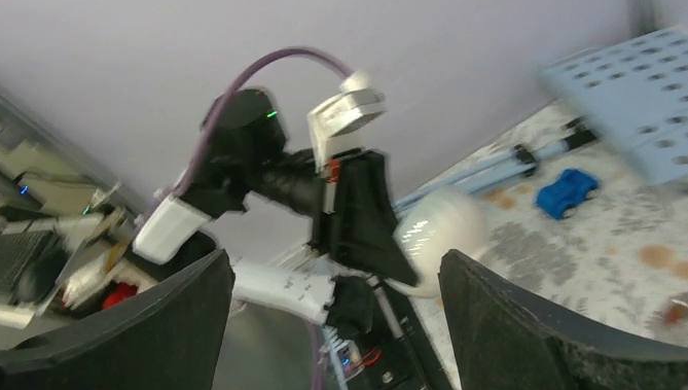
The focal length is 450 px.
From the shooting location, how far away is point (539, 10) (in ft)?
2.739

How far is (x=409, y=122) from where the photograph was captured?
90.5 cm

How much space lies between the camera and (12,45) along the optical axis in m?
0.641

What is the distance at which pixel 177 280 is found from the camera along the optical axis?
0.108 m

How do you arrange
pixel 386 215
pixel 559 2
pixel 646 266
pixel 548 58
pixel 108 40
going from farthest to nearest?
pixel 548 58 → pixel 559 2 → pixel 108 40 → pixel 646 266 → pixel 386 215

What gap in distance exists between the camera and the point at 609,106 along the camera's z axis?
0.744m

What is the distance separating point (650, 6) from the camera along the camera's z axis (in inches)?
34.30

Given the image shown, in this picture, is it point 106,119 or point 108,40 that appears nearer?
point 108,40

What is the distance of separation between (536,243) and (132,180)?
2.360 feet

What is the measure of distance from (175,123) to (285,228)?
33.4cm

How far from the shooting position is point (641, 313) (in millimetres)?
583

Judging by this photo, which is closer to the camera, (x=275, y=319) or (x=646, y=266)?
(x=646, y=266)

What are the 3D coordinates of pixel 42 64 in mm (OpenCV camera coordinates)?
(-459, -199, 666)

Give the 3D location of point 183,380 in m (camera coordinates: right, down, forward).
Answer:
(-0.037, 0.042, 0.100)

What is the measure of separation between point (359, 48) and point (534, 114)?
38.4 centimetres

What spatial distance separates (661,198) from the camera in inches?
26.20

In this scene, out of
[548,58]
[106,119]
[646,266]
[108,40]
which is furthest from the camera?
[548,58]

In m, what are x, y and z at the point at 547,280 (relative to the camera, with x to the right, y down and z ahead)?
(0.307, 0.129, 0.672)

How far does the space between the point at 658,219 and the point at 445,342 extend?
0.360m

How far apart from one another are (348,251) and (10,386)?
36.7 cm

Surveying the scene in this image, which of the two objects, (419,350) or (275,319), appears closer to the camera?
(419,350)

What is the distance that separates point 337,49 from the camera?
2.548 ft

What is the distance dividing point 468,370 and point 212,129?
341mm
